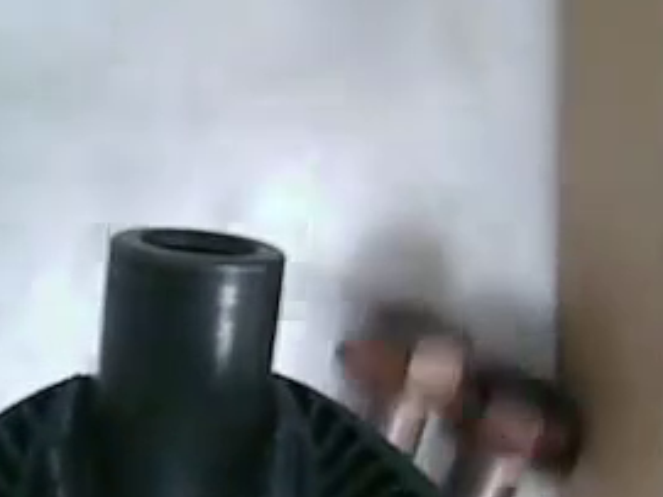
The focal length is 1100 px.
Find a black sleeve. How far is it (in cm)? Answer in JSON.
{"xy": [192, 317], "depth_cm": 11.3}
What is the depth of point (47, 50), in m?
0.14
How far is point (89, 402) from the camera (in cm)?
12.5
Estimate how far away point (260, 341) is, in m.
0.12
